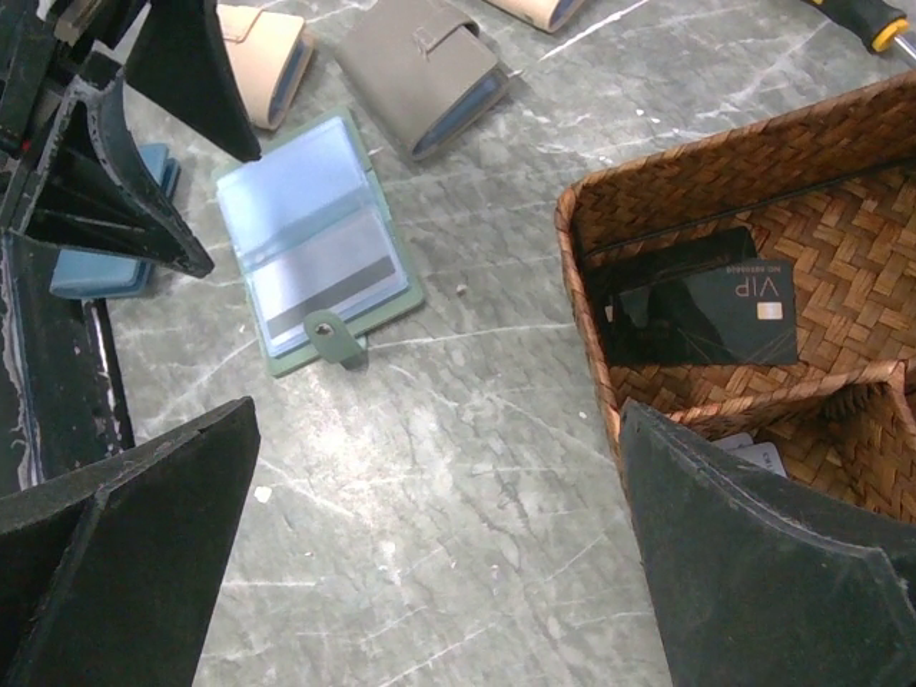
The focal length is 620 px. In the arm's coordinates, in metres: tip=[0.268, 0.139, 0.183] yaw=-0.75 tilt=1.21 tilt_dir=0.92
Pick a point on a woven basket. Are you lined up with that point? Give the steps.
Woven basket: at (858, 179)
Going straight down, the gripper lands at: (539, 489)
Offset right in the image ~ 0.168 m
Offset up in the image ~ 0.148 m
Image right, in the arm's axes = (cos(yaw), sin(yaw)) = (cos(-0.75), sin(-0.75)) = (0.732, -0.682)
Image up, in the arm's axes = (-sin(yaw), cos(yaw)) = (0.682, 0.732)
Move = offset right * image right + offset up * image up = 0.168 * (0.732, -0.682) + 0.148 * (0.682, 0.732) = (0.224, -0.006) m
Goal = tip + move = (0.268, 0.139) + (0.224, -0.006) = (0.492, 0.133) m
Distance to move = sqrt(0.224**2 + (-0.006)**2) = 0.224 m
Lined up (within 0.02 m)? 0.224 >= 0.02, so no
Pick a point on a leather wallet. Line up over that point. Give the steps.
Leather wallet: at (422, 70)
Going straight down, the gripper lands at: (539, 489)
Offset right in the image ~ -0.058 m
Offset up in the image ~ 0.250 m
Image right, in the arm's axes = (cos(yaw), sin(yaw)) = (cos(-0.75), sin(-0.75)) = (0.732, -0.682)
Image up, in the arm's axes = (-sin(yaw), cos(yaw)) = (0.682, 0.732)
Move = offset right * image right + offset up * image up = -0.058 * (0.732, -0.682) + 0.250 * (0.682, 0.732) = (0.128, 0.223) m
Goal = tip + move = (0.268, 0.139) + (0.128, 0.223) = (0.396, 0.362) m
Distance to move = sqrt(0.128**2 + 0.223**2) = 0.257 m
Lined up before the move (within 0.02 m)? 0.257 >= 0.02, so no
